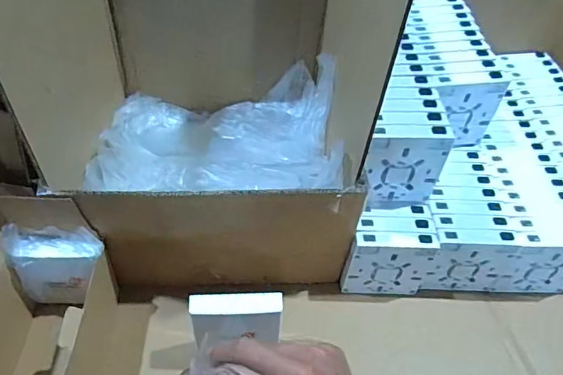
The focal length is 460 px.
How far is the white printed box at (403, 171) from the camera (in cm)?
48.3
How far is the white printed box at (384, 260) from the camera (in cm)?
50.8
